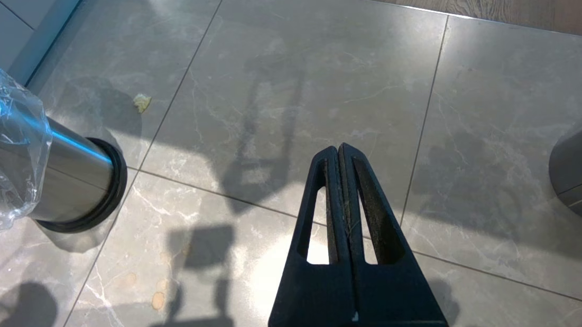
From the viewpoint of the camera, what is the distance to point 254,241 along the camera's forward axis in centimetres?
70.4

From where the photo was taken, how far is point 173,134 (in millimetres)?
815

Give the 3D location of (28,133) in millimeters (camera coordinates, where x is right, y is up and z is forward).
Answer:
(-424, 48, 571)

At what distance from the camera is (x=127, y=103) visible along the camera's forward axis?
2.821ft

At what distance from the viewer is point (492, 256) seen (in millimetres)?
620

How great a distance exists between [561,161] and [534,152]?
54mm

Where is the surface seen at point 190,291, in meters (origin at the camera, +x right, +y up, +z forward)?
(-0.201, -0.260, 0.691)

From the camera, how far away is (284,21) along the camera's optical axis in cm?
88.1

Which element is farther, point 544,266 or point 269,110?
point 269,110

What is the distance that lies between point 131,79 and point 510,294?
3.190ft

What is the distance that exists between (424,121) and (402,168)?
12.4 cm

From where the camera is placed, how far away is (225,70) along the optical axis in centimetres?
85.5

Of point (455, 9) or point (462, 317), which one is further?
point (455, 9)

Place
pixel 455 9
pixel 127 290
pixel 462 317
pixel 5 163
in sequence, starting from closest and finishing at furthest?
pixel 5 163
pixel 462 317
pixel 127 290
pixel 455 9

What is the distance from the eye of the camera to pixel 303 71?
0.824 meters

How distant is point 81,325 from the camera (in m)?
0.701

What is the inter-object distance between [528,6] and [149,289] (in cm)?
109.1

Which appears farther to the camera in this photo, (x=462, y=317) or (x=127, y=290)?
(x=127, y=290)

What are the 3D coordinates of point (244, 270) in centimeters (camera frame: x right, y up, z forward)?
(-9.3, -21.8, 68.8)

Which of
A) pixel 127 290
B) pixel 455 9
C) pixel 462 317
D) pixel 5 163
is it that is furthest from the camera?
pixel 455 9

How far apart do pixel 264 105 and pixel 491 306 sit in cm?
62.6

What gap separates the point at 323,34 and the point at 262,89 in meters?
0.210

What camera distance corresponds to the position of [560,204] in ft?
2.074
